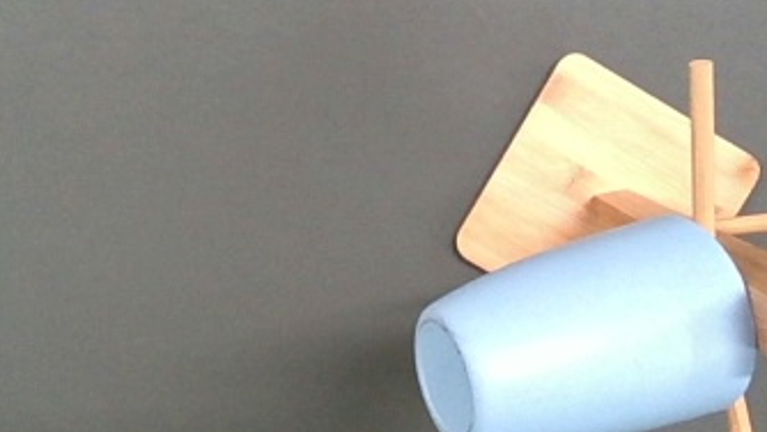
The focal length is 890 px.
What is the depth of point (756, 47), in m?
0.608
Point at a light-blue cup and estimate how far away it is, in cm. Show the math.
Position in the image: (614, 334)
Edges: (420, 384), (747, 298)
Size in the image = √((747 - 420)² + (384 - 298)²) = 338 px
True size ≈ 11.9 cm
Distance from the camera = focal length · true size / size in the image = 890 · 11.9 / 338 = 31.3 cm
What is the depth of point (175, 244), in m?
0.628
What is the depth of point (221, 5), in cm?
60.9
